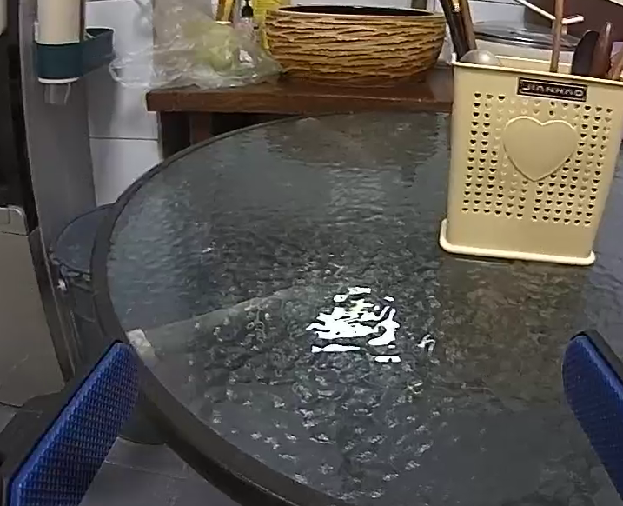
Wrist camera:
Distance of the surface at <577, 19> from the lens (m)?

0.918 metres

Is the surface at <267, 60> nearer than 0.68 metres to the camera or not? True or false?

False

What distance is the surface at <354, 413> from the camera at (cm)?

28.0 centimetres

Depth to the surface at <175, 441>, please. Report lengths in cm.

27.2 centimetres

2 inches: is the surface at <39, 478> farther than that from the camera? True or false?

True

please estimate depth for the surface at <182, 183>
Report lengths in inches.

22.3 inches

